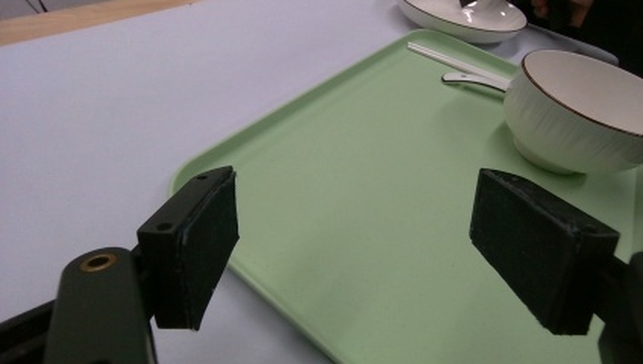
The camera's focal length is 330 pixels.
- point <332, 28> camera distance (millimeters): 401
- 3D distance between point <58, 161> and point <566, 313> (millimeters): 270
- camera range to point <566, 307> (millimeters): 70
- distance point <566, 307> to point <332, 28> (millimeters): 396
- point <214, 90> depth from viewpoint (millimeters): 285
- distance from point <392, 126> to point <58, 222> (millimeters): 240
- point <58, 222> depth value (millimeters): 185
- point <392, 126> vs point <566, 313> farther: point <392, 126>
